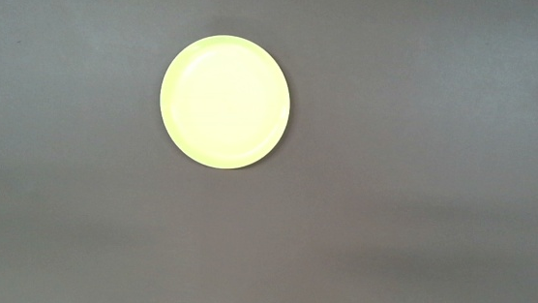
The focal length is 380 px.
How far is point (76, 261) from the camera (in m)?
0.62
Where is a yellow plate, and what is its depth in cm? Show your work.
Location: (224, 91)
Edge pixels: (178, 54), (272, 148)
Size in the image = sqrt((272 - 178)^2 + (148 - 54)^2) = 133 px
Actual size ≈ 18.7 cm
Distance from the camera = focal length * actual size / size in the image = 380 * 18.7 / 133 = 53.4 cm
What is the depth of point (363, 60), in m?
0.53
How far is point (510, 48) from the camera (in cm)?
52.1
